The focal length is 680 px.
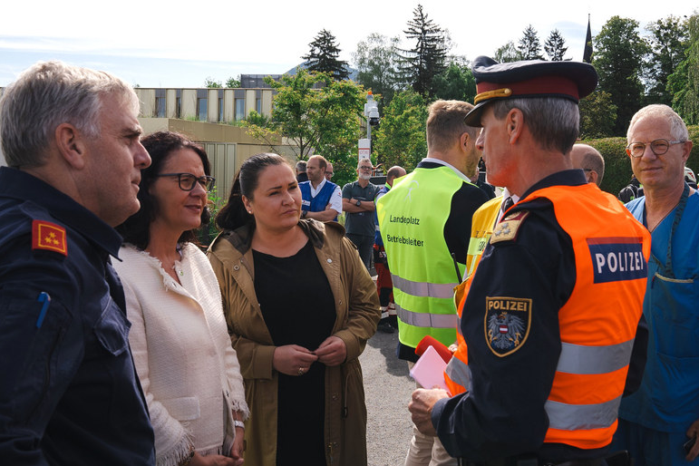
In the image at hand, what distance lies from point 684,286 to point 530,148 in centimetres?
145

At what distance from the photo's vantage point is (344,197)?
10869mm

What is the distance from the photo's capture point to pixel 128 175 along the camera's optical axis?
1.71 metres

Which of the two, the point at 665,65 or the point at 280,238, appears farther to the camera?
the point at 665,65

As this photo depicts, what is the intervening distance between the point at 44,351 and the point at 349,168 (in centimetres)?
2989

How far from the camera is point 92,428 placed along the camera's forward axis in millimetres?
1512

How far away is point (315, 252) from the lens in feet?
11.1

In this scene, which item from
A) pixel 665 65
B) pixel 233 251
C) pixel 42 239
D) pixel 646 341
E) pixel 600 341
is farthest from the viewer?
pixel 665 65

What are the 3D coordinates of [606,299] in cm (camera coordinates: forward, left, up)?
(201, -75, -19)

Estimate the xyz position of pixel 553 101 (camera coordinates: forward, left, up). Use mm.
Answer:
(2209, -648, 420)

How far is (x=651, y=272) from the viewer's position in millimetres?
3292

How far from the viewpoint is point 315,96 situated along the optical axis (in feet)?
96.6

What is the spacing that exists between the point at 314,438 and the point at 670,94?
65.3 m

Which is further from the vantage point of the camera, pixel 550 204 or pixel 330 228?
pixel 330 228

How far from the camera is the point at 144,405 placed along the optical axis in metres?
1.67

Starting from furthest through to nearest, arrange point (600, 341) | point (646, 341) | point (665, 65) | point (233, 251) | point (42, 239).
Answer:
point (665, 65) → point (233, 251) → point (646, 341) → point (600, 341) → point (42, 239)

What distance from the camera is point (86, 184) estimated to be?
5.38 feet

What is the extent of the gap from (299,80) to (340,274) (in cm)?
2730

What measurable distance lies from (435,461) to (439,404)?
135cm

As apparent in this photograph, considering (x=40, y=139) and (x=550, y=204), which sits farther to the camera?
(x=550, y=204)

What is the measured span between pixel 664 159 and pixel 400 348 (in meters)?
1.72

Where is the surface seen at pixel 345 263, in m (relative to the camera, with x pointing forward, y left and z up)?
(3.46, 0.02, -0.16)

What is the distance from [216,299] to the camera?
285cm
